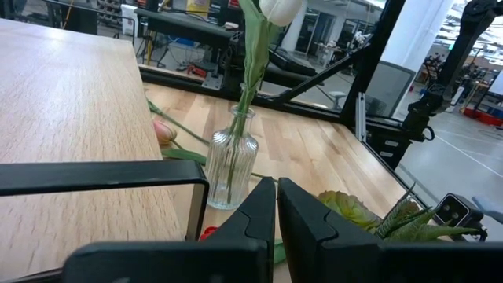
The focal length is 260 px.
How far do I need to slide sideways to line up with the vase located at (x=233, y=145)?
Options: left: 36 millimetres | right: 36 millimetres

left: 36 millimetres

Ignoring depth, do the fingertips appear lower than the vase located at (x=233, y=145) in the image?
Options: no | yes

yes

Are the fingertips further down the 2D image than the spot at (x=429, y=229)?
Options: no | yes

no

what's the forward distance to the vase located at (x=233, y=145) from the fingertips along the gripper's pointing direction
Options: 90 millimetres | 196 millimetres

196 millimetres

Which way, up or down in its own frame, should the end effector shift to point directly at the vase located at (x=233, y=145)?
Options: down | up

down

